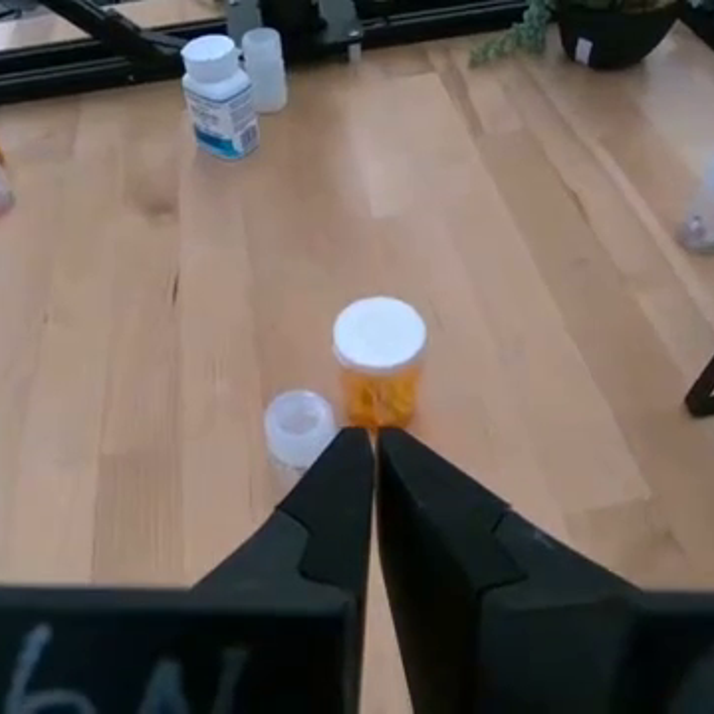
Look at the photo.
Tell me the distance from the viewpoint to the white cap at pixel (x=377, y=361). Round it. 30 centimetres
Horizontal alignment with the white cap at pixel (x=377, y=361) requires moving which way, left or right? Right
